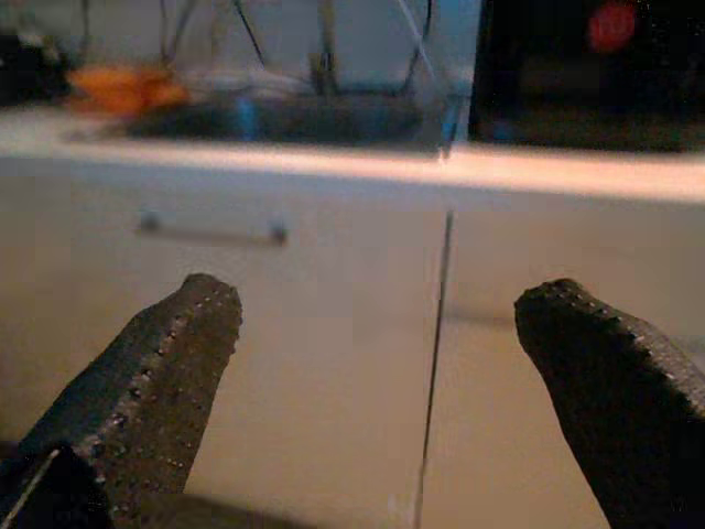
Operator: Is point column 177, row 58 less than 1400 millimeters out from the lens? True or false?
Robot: true
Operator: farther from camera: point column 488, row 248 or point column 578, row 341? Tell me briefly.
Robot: Point column 488, row 248 is further.
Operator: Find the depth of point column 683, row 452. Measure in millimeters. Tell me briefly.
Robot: It's about 65 millimeters away.
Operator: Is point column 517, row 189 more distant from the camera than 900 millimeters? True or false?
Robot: false
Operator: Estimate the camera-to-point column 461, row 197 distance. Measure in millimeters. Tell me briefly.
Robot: I'd estimate 463 millimeters.
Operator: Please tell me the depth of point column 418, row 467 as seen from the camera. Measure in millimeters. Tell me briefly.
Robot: Looks like 685 millimeters.
